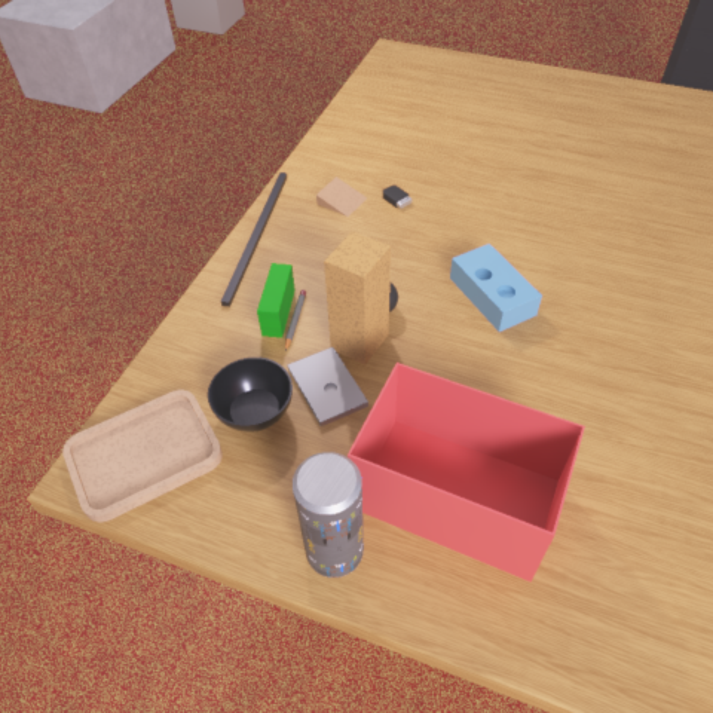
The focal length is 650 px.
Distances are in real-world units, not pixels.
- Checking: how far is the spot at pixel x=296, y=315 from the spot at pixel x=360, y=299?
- 141 millimeters
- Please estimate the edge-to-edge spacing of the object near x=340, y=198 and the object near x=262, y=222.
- 57 millimeters
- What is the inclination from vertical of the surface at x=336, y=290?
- 0°
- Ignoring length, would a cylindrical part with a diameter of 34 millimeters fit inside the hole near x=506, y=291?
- Nope
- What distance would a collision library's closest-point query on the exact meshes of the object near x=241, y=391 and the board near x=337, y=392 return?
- 20 millimeters
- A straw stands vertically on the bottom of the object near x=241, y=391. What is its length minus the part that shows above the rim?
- 33 millimeters
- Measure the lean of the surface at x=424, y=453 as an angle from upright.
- 90°
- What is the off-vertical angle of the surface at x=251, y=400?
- 90°
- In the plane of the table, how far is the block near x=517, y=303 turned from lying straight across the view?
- 62°
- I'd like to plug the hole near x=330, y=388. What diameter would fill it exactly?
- 14 millimeters
